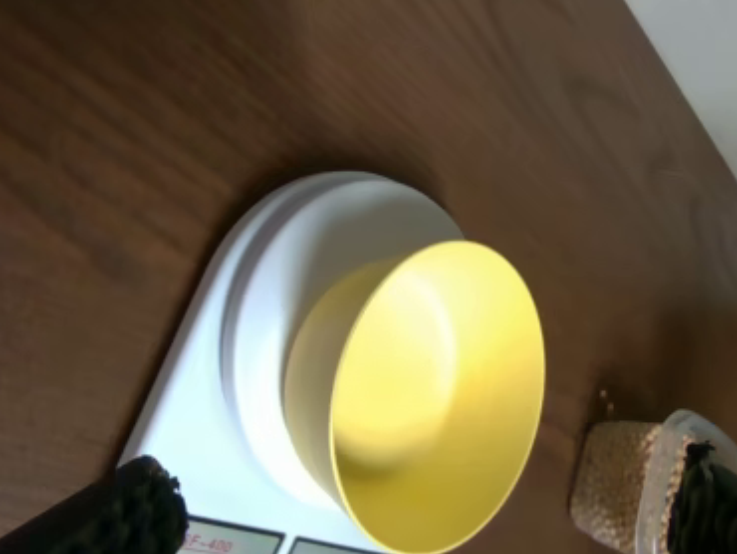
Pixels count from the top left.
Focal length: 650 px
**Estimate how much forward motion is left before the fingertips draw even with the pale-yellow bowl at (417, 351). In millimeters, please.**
Looks like 178 mm.

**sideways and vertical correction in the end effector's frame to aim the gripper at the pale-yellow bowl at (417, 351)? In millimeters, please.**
Move 7 mm to the left and 90 mm down.

